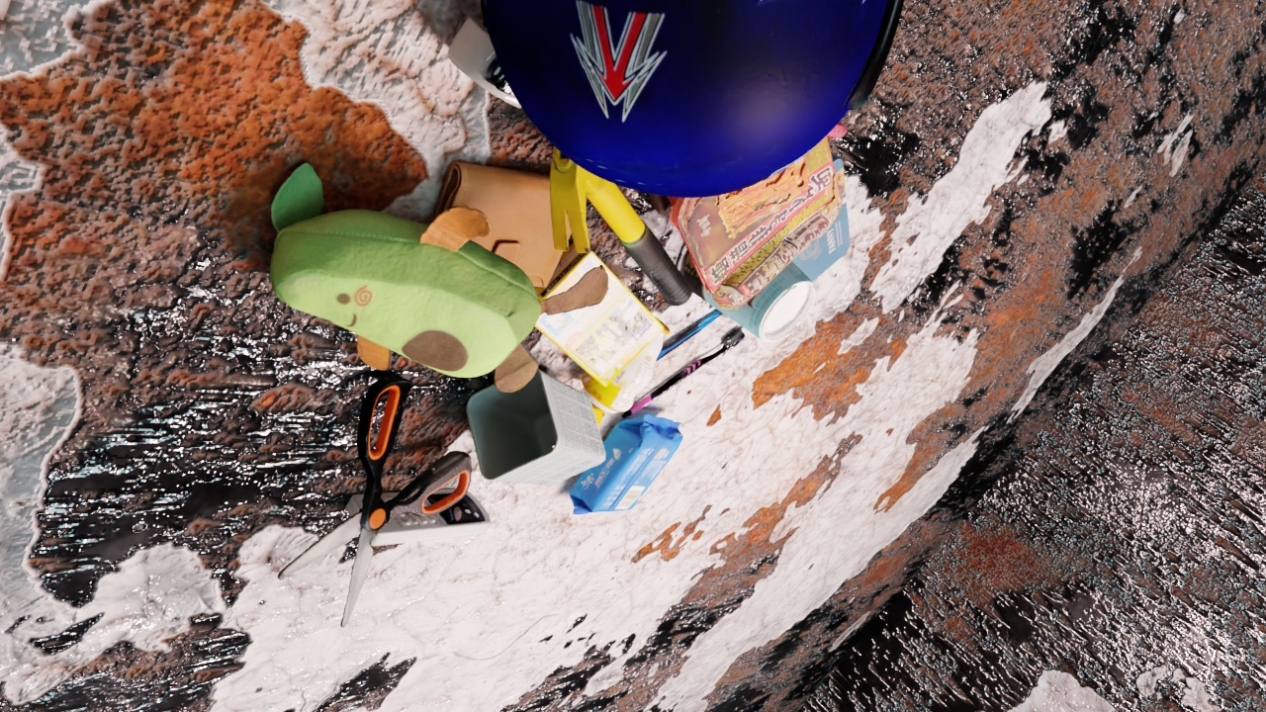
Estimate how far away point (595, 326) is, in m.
0.856
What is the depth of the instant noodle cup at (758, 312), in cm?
95.3
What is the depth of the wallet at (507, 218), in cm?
75.2
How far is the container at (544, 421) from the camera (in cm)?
90.1
